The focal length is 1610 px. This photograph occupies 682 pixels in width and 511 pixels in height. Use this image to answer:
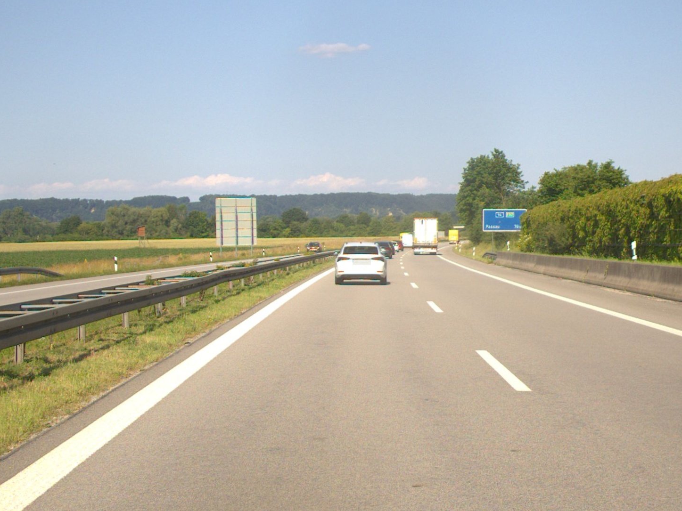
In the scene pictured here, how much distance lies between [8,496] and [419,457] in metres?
3.11

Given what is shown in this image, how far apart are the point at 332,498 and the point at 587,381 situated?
329 inches

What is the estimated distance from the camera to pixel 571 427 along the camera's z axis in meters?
13.3

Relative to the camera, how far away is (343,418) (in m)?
14.1

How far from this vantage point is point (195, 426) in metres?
13.4

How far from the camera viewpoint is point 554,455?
11677 millimetres

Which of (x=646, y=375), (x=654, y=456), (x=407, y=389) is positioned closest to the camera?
(x=654, y=456)

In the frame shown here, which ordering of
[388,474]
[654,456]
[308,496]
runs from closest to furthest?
[308,496] → [388,474] → [654,456]

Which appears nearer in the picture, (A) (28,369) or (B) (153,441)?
(B) (153,441)

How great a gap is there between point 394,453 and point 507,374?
6874mm

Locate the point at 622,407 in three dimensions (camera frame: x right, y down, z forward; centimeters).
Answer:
(262, 141, 1495)

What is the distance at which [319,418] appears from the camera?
14.2 meters

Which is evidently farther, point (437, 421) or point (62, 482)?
point (437, 421)

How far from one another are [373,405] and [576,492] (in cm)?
523

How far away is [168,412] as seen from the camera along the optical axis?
1449 cm

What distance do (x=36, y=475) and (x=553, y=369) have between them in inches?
377

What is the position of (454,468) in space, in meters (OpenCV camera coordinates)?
(0.78, 1.44, 11.00)

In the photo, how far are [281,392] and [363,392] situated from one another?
2.73 ft

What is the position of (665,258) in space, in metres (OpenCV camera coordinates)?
(10.20, 0.09, 50.60)

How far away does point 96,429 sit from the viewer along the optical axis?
43.2 ft

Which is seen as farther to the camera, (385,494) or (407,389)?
(407,389)

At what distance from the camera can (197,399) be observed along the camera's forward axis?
15.7m

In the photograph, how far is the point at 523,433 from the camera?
42.2 feet
